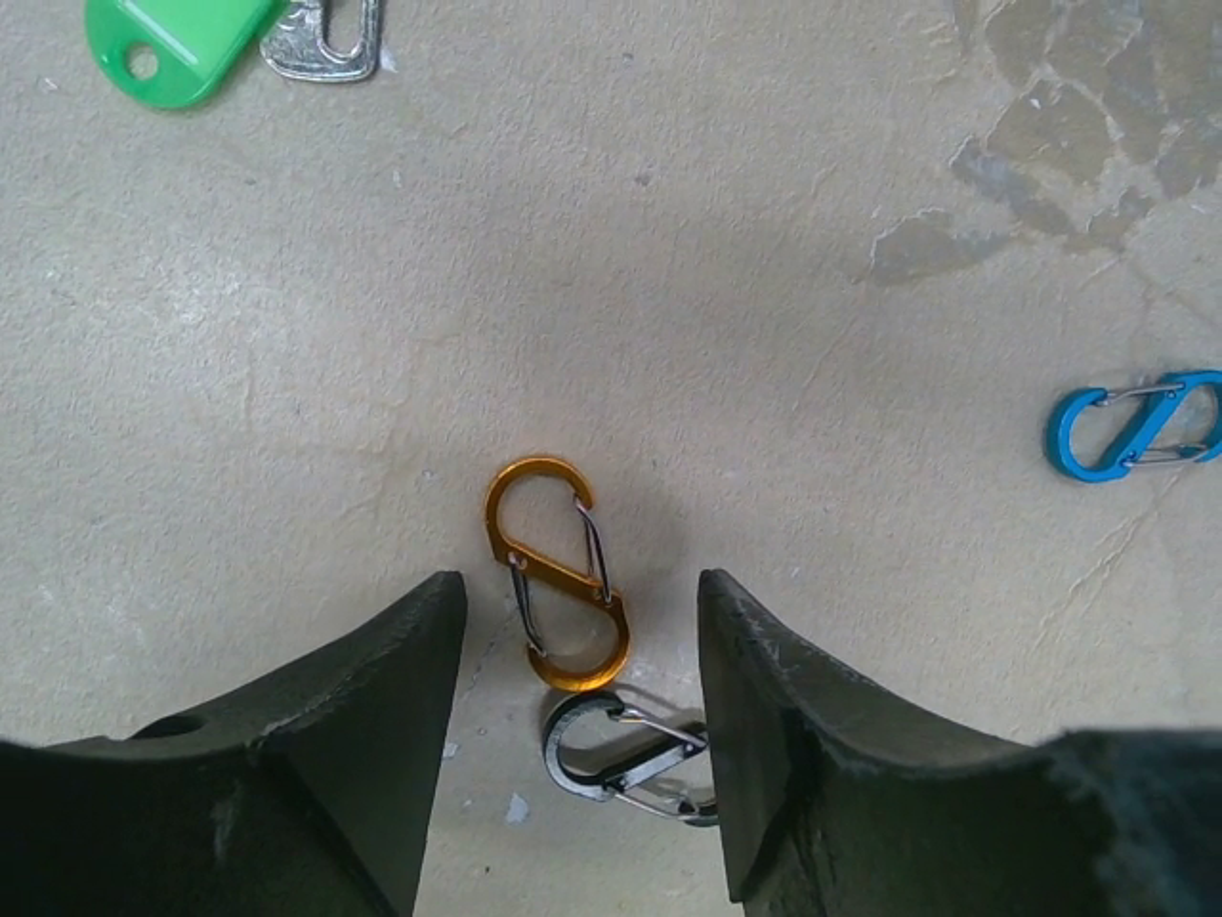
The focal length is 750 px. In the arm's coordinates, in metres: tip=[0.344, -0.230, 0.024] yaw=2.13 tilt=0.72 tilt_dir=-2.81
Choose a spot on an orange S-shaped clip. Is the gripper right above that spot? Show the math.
Orange S-shaped clip: at (527, 564)
Where the gripper would land: (574, 579)
Gap right in the picture: about -0.010 m
Gap up in the picture: about 0.004 m
Picture right, in the arm's axes = (cos(yaw), sin(yaw)) = (cos(2.13), sin(2.13)) = (-0.531, 0.848)
Picture up, in the arm's axes = (-sin(yaw), cos(yaw)) = (-0.848, -0.531)
Move = gap right * picture right + gap up * picture up = -0.010 * (-0.531, 0.848) + 0.004 * (-0.848, -0.531) = (0.002, -0.011) m
Goal = tip + move = (0.344, -0.230) + (0.002, -0.011) = (0.346, -0.241) m
Length of the move = sqrt(0.002^2 + (-0.011)^2) = 0.011 m
Lined up (within 0.02 m)? 0.011 < 0.02, so yes
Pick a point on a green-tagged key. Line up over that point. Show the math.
Green-tagged key: at (167, 52)
Where the gripper would land: (574, 579)
Gap right in the picture: about -0.069 m
Gap up in the picture: about 0.097 m
Picture right, in the arm's axes = (cos(yaw), sin(yaw)) = (cos(2.13), sin(2.13)) = (-0.531, 0.848)
Picture up, in the arm's axes = (-sin(yaw), cos(yaw)) = (-0.848, -0.531)
Move = gap right * picture right + gap up * picture up = -0.069 * (-0.531, 0.848) + 0.097 * (-0.848, -0.531) = (-0.046, -0.110) m
Goal = tip + move = (0.344, -0.230) + (-0.046, -0.110) = (0.298, -0.340) m
Length of the move = sqrt((-0.046)^2 + (-0.110)^2) = 0.119 m
Lined up to begin with (within 0.02 m)? 0.119 >= 0.02, so no
